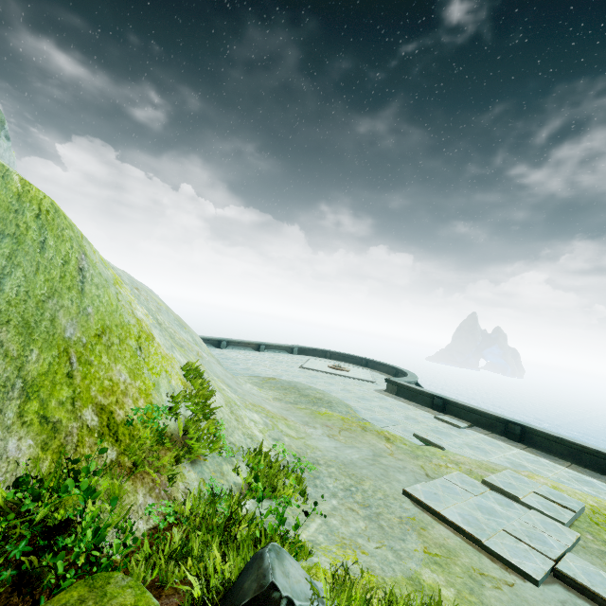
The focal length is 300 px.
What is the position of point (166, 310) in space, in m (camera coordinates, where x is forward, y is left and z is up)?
(16.69, 7.54, -0.39)

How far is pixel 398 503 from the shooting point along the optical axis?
20.0 feet

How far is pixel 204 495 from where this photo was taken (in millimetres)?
4328

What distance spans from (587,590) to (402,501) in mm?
2779

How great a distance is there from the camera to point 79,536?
298 centimetres

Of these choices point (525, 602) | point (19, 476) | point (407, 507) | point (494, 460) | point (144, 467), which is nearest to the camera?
point (19, 476)

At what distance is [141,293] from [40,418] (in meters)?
12.3

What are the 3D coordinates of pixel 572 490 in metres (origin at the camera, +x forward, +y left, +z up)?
(8.18, -7.27, -5.07)

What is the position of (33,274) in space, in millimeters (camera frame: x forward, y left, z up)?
(4148, 3688, 395)

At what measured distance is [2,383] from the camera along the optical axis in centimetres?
343

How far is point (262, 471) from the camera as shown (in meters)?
5.41

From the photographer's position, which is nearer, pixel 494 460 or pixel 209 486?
pixel 209 486

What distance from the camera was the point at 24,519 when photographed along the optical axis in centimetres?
281

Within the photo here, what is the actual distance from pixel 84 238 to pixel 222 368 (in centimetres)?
705

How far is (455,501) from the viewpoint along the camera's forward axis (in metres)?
6.32

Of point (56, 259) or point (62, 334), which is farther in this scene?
point (56, 259)

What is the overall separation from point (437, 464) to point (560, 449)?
8.39 m

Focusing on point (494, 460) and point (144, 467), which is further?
point (494, 460)

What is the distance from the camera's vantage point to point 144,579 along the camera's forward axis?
290cm

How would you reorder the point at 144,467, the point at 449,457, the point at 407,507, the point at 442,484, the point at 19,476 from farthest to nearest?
the point at 449,457 → the point at 442,484 → the point at 407,507 → the point at 144,467 → the point at 19,476

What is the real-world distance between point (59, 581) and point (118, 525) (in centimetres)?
96

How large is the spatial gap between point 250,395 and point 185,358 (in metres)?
3.65

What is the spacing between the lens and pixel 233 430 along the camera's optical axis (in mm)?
6527
